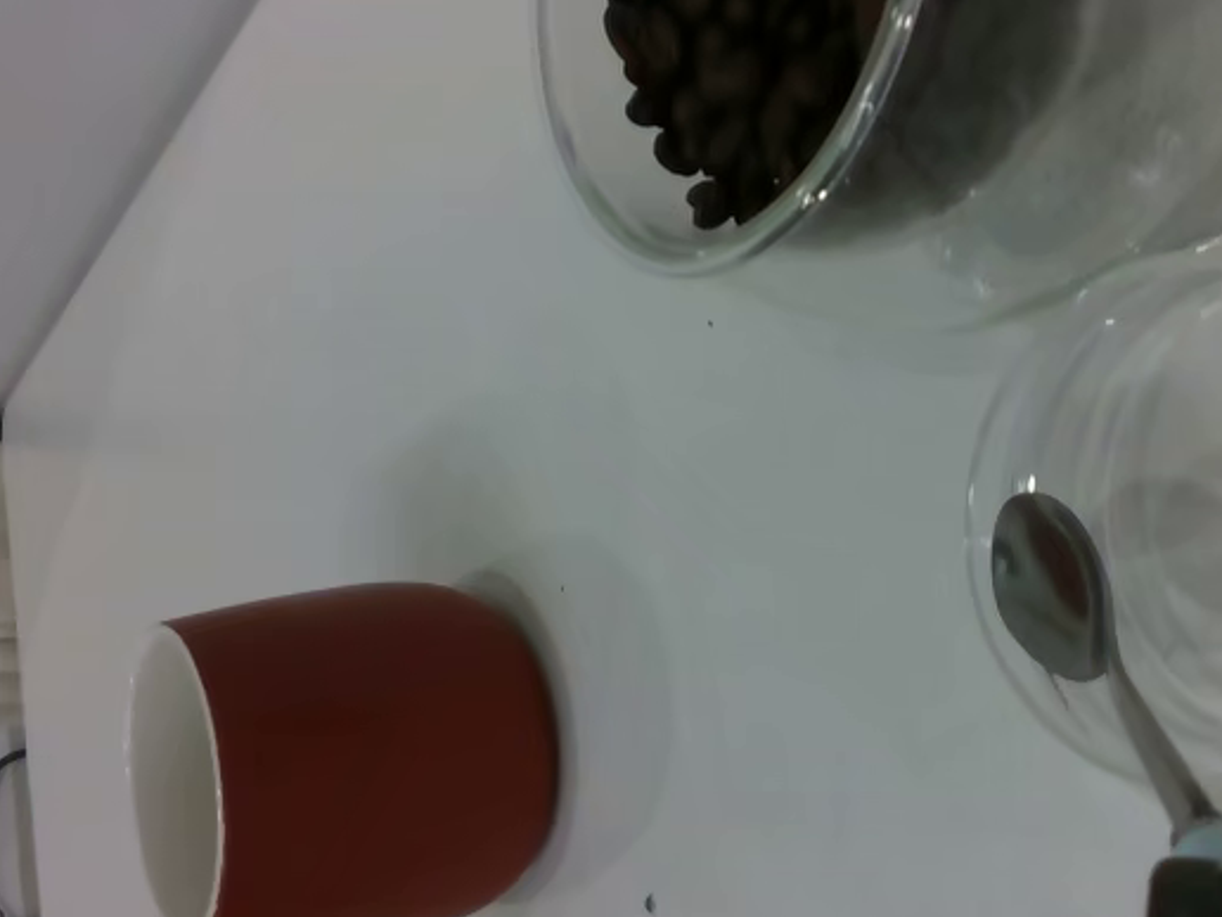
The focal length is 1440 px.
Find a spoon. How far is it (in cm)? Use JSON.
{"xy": [1047, 569], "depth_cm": 20.4}
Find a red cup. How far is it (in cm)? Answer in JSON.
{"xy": [344, 749], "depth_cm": 33.7}
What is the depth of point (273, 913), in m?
0.34
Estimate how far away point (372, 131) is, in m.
0.46
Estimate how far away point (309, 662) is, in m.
0.34
